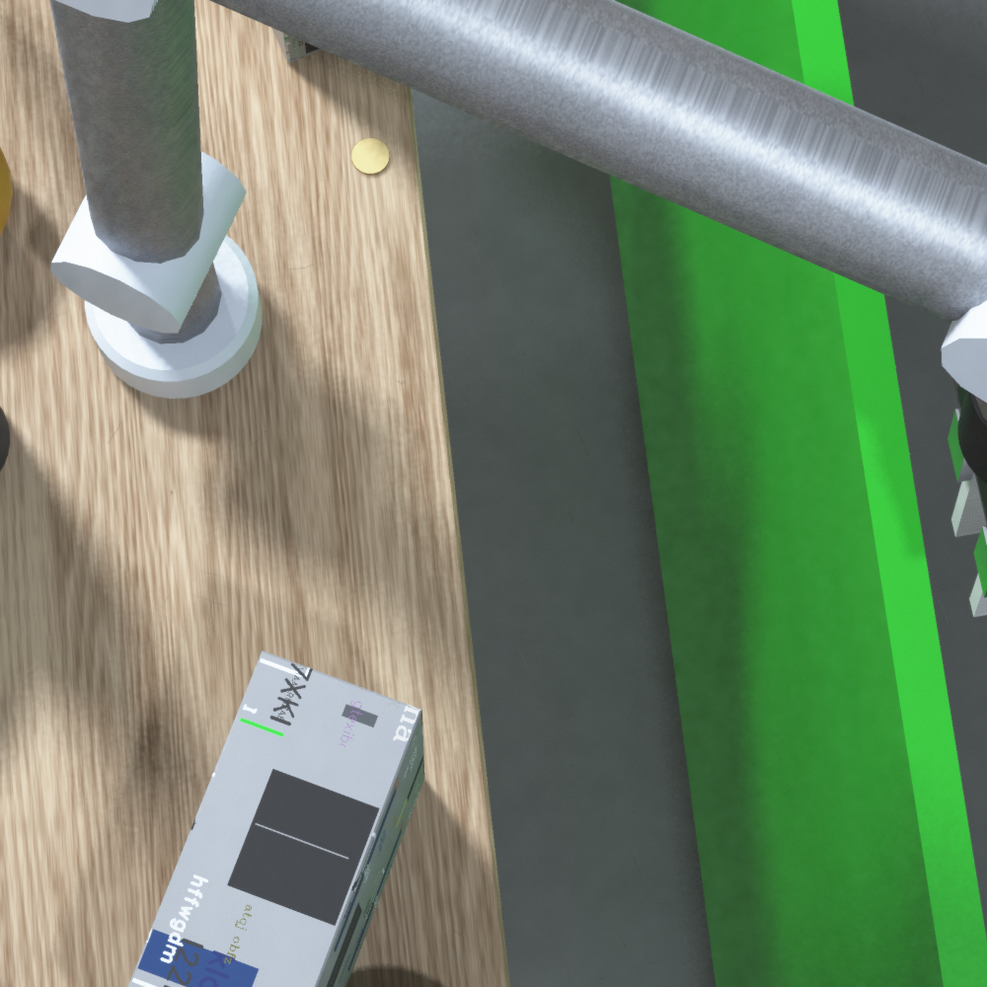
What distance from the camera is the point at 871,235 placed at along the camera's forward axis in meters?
0.676

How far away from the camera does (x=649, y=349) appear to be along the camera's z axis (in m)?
1.683

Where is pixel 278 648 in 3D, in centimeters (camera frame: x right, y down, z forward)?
(-9.7, 7.0, 107.0)

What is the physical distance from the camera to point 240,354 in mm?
1080

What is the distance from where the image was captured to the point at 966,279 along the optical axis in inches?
26.71

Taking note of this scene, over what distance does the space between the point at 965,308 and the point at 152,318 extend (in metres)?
0.414

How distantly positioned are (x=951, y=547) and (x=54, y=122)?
86.2 cm

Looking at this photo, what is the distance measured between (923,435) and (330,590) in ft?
2.662

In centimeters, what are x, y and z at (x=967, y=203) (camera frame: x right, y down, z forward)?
(13.5, -8.2, 67.5)

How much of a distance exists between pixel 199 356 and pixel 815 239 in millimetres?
447

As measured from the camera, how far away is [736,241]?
49.50 inches

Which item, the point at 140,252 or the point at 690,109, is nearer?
the point at 690,109

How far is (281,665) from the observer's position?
0.871 metres

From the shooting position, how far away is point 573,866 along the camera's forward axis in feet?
5.561

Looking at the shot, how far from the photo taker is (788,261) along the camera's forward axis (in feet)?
3.658

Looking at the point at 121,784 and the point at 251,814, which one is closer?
the point at 251,814

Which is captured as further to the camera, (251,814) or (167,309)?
(167,309)
